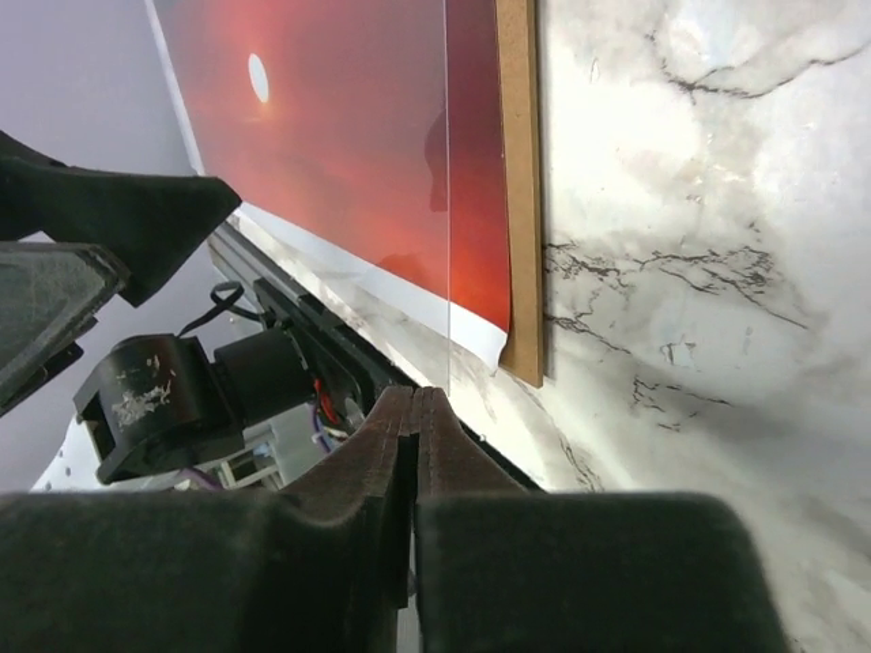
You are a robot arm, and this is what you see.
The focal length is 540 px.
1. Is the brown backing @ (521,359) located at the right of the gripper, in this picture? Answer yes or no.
Yes.
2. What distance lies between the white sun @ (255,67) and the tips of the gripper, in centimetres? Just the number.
23.8
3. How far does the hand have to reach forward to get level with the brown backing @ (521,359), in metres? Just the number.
0.026
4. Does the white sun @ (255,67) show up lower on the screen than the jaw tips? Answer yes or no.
No.
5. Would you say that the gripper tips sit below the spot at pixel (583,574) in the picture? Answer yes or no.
No.
